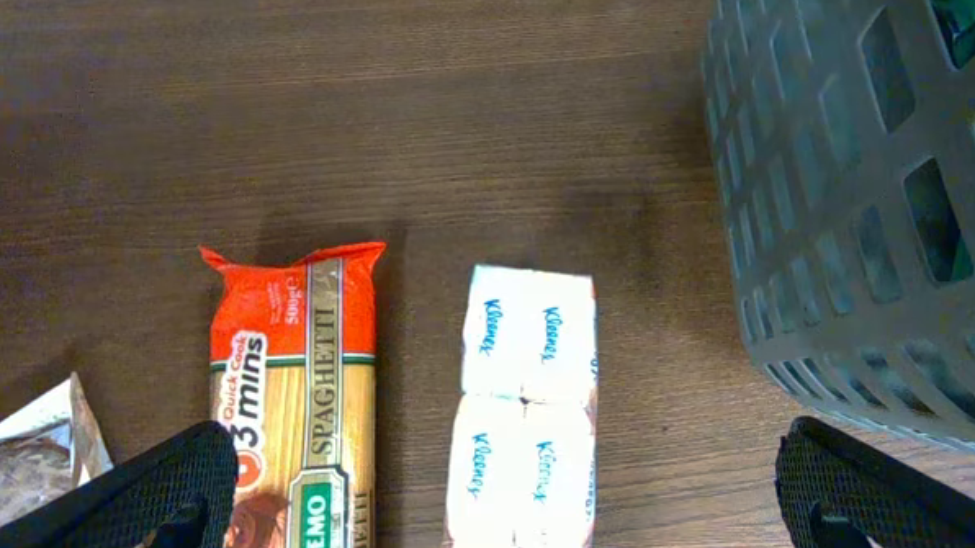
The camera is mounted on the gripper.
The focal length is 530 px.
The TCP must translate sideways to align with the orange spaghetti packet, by 106 mm to the left.
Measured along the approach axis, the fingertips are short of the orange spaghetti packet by 129 mm.
